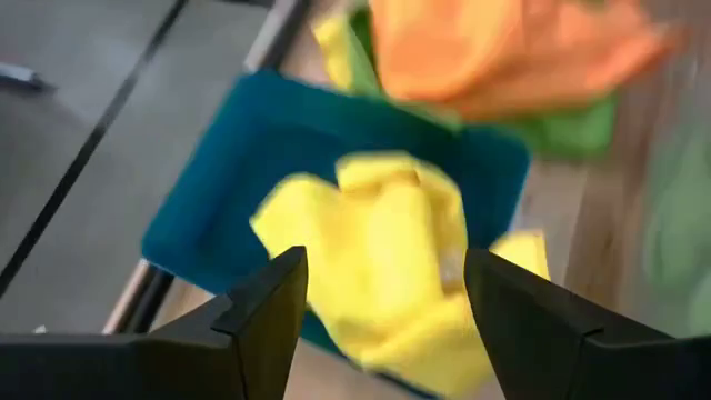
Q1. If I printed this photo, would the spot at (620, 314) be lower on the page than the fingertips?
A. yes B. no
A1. A. yes

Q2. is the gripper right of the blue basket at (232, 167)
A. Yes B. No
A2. A. Yes

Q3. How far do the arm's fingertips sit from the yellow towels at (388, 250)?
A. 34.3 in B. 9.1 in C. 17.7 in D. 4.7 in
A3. D. 4.7 in

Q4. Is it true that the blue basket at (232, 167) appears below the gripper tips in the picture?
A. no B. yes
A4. A. no

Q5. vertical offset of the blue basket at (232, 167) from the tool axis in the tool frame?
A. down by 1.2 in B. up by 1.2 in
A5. A. down by 1.2 in

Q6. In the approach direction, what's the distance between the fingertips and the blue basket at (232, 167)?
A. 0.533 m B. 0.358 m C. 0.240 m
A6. C. 0.240 m

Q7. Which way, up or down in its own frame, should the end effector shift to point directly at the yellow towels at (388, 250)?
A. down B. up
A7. A. down

